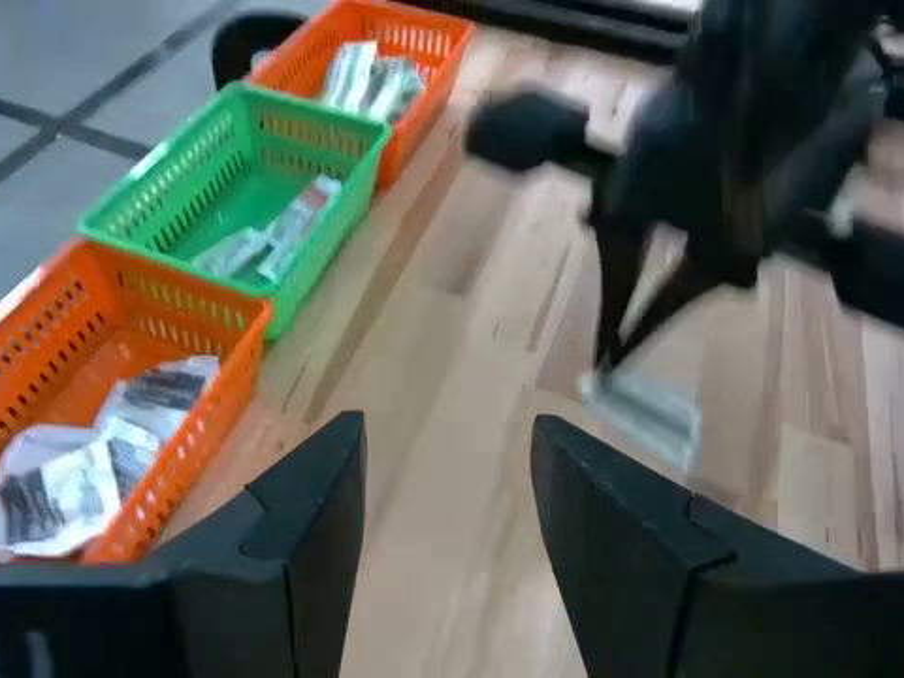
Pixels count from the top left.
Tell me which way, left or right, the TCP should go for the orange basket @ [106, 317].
left
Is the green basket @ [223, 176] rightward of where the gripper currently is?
no
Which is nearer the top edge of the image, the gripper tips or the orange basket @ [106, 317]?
the orange basket @ [106, 317]
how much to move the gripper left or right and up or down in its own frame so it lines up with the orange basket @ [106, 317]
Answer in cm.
left: 16.9 cm, then down: 4.1 cm
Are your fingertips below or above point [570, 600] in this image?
above
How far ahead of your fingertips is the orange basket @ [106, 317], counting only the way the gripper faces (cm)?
about 20.9 cm
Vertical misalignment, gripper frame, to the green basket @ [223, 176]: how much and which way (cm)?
up: 2.3 cm
